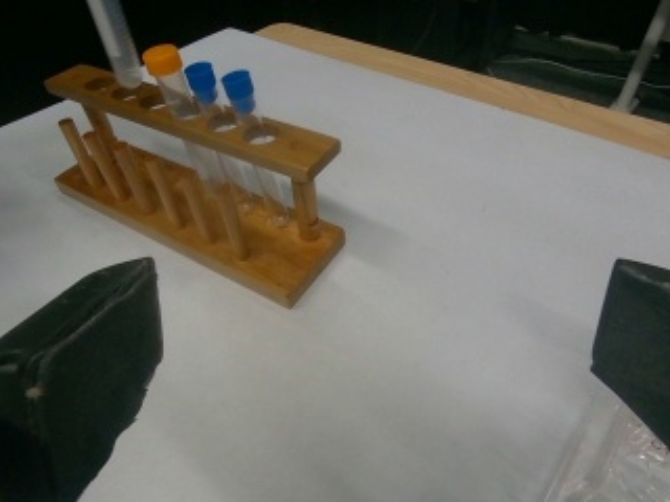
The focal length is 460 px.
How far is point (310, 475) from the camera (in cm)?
21.7
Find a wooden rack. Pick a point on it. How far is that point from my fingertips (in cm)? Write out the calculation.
Where the fingertips would meet: pixel (366, 285), depth ~ 11.2 cm
Wooden rack: pixel (137, 187), depth ~ 32.0 cm
Forward = object depth - fingertip depth = 32.0 - 11.2 = 20.8 cm
Right of the fingertips ~ -14.5 cm
Down from the fingertips ~ -5.4 cm
Straight-line distance = sqrt(forward**2 + right**2 + down**2) = sqrt(20.8**2 + (-14.5)**2 + (-5.4)**2) = 25.9 cm
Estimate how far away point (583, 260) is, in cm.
30.1
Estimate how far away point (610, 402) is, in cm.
23.3
